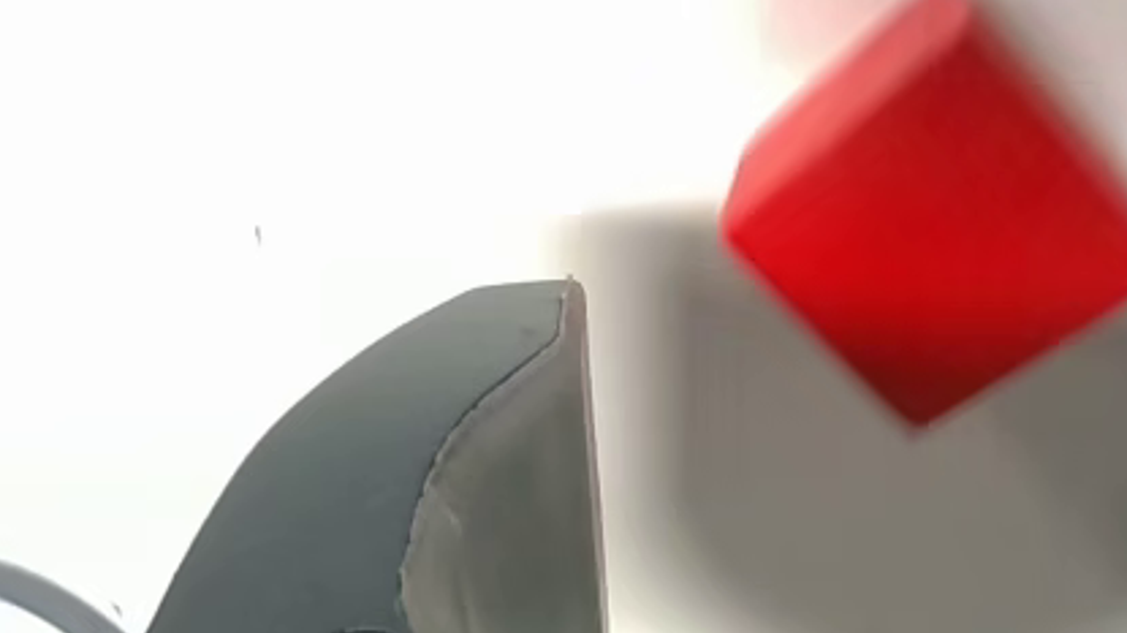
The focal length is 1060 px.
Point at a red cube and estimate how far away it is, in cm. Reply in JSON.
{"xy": [921, 205], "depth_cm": 12.9}
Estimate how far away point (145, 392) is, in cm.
23.0
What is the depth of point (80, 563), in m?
0.266
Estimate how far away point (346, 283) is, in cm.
20.3
